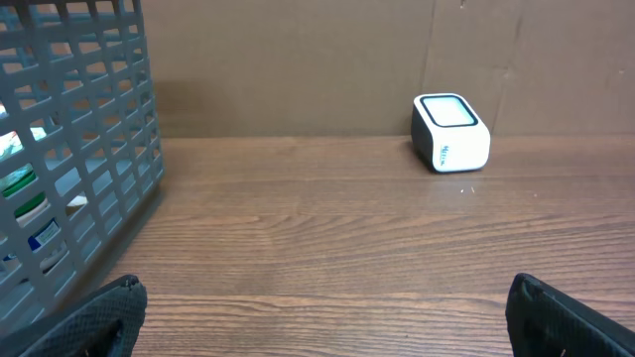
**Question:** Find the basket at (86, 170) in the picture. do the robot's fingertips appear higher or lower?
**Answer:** lower

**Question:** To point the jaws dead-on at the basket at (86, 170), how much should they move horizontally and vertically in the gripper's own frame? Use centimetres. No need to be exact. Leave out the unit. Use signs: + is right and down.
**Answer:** -20, 4

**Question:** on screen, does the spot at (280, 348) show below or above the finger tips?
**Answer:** below

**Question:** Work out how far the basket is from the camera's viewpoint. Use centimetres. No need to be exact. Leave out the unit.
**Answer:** 27

